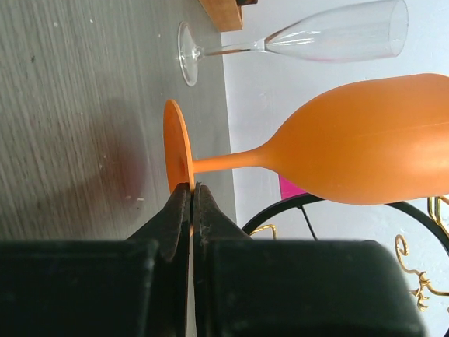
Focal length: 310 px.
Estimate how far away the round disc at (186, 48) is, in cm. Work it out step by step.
True size ≈ 6.9 cm
Opposite edges: (184, 21), (190, 86)
Apparent size = √((190 − 184)² + (86 − 21)²) = 65 px
Depth = focal length × true size ÷ apparent size = 310 × 6.9 ÷ 65 = 32.9 cm
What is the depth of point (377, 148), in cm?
15.7
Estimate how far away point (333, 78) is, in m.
0.64
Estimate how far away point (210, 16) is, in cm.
49.6
